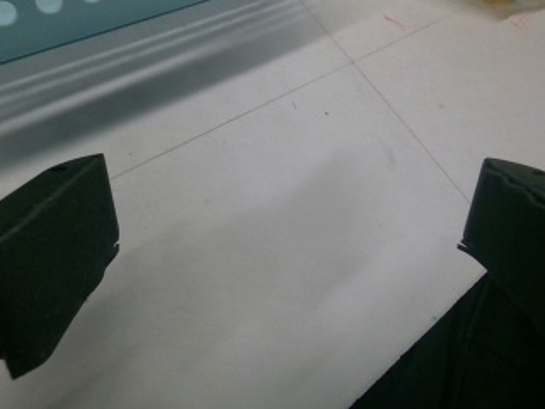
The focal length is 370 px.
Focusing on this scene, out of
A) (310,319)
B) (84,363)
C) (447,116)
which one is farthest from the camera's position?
(447,116)

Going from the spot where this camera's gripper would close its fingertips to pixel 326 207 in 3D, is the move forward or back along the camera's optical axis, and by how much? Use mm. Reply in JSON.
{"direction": "forward", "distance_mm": 37}

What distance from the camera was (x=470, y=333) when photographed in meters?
0.138

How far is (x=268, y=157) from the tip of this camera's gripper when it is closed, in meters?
0.042

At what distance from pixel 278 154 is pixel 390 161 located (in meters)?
0.050

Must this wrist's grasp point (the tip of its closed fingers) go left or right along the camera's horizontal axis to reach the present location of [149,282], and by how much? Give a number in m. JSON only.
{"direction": "left", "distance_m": 0.043}

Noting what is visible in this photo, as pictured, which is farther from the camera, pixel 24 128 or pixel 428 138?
pixel 428 138

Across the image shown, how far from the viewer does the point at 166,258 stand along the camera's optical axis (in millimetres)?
123

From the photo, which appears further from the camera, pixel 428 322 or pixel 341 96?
pixel 341 96

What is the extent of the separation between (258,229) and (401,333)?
0.208 feet

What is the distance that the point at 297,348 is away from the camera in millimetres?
122

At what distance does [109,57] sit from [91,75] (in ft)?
0.038

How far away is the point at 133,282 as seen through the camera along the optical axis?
0.118 metres

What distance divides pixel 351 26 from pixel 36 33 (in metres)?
0.140

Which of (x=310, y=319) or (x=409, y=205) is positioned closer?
(x=310, y=319)

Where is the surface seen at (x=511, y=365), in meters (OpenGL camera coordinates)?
(0.088, -0.059, -0.137)

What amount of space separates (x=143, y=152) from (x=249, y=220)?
0.152 feet

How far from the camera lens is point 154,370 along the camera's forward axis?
11.0 centimetres

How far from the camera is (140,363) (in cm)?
11.0

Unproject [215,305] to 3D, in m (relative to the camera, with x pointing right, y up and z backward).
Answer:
(-0.019, -0.033, -0.121)

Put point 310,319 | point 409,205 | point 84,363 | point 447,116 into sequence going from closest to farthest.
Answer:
point 84,363, point 310,319, point 409,205, point 447,116

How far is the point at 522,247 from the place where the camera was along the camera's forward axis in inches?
2.88

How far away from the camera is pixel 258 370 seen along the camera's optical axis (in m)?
0.117

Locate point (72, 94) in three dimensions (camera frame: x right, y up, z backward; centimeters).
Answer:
(-7.5, 4.1, -13.6)

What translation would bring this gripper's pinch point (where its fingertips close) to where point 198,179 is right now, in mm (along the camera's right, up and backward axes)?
(-30, 5, -28)

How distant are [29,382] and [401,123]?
168mm

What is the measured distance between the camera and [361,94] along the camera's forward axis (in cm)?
17.1
